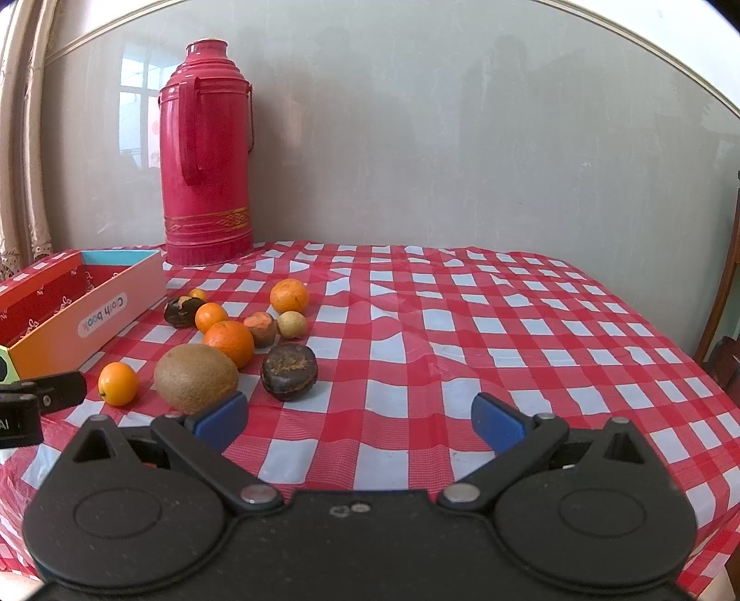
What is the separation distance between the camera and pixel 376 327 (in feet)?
1.069

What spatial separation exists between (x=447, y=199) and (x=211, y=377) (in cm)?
50.5

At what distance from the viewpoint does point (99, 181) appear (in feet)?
1.853

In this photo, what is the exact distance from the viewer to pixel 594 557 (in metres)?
0.034

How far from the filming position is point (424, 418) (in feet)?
0.715

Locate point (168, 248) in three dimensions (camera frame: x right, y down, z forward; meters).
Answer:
(-0.308, -0.105, 0.483)

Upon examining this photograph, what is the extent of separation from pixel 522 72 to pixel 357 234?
443 millimetres

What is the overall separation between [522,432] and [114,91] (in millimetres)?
866

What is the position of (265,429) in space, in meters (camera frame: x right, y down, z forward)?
(-0.061, 0.074, 0.205)

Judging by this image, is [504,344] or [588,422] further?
[504,344]

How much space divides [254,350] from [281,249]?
29.2cm

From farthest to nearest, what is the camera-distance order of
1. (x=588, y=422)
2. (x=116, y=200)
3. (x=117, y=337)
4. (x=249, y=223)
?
1. (x=116, y=200)
2. (x=249, y=223)
3. (x=117, y=337)
4. (x=588, y=422)

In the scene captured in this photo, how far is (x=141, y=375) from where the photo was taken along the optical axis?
0.240 meters

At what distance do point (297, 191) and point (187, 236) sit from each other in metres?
0.213

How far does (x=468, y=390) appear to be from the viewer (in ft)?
0.769

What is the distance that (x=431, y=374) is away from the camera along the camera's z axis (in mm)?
258

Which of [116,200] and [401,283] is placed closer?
[401,283]

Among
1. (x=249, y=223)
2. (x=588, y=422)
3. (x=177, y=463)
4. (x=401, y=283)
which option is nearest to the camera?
(x=177, y=463)

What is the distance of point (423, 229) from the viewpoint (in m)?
0.596

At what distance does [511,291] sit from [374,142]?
335 mm

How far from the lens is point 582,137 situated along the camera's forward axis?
493 millimetres

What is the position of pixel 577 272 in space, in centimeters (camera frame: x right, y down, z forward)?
(37.7, -7.2, 51.6)
